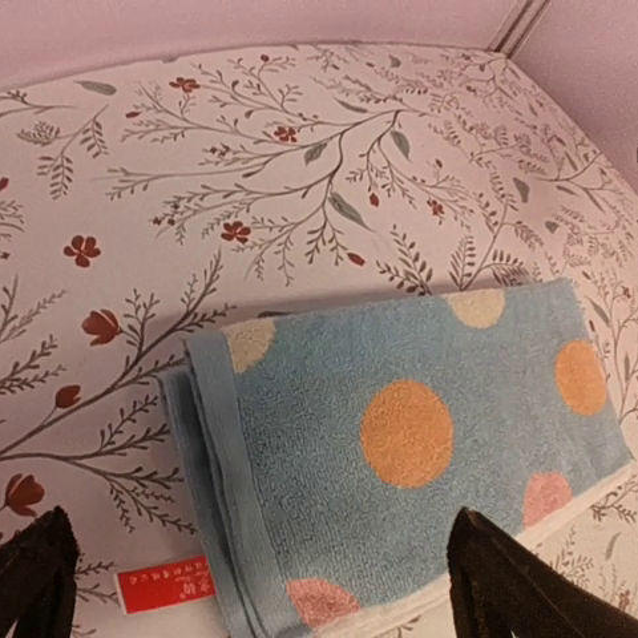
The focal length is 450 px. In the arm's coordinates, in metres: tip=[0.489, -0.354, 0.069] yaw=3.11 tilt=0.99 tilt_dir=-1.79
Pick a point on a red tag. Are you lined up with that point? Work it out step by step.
Red tag: pixel (182, 581)
Where the gripper would land if lowered vertically: (217, 543)
Gap right in the image ≈ -0.011 m
Gap up in the image ≈ -0.014 m
Image right, in the arm's axes = (cos(yaw), sin(yaw)) = (cos(3.11), sin(3.11)) = (-1.000, 0.032)
Image up, in the arm's axes = (-sin(yaw), cos(yaw)) = (-0.032, -1.000)
Move = gap right × image right + gap up × image up = -0.011 × (-1.000, 0.032) + (-0.014) × (-0.032, -1.000) = (0.011, 0.014) m
Goal = tip + move = (0.489, -0.354) + (0.011, 0.014) = (0.500, -0.340) m
Length of the move = √(0.011² + 0.014²) = 0.018 m
Lined up (within 0.02 m)? 0.018 < 0.02, so yes
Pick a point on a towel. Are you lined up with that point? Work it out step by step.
Towel: pixel (336, 432)
Where the gripper would land if lowered vertically: (217, 543)
Gap right in the image ≈ 0.044 m
Gap up in the image ≈ 0.041 m
Image right, in the arm's axes = (cos(yaw), sin(yaw)) = (cos(3.11), sin(3.11)) = (-1.000, 0.032)
Image up, in the arm's axes = (-sin(yaw), cos(yaw)) = (-0.032, -1.000)
Move = gap right × image right + gap up × image up = 0.044 × (-1.000, 0.032) + 0.041 × (-0.032, -1.000) = (-0.045, -0.040) m
Goal = tip + move = (0.489, -0.354) + (-0.045, -0.040) = (0.444, -0.394) m
Length of the move = √((-0.045)² + (-0.040)²) = 0.060 m
Lined up (within 0.02 m)? 0.060 ≥ 0.02, so no
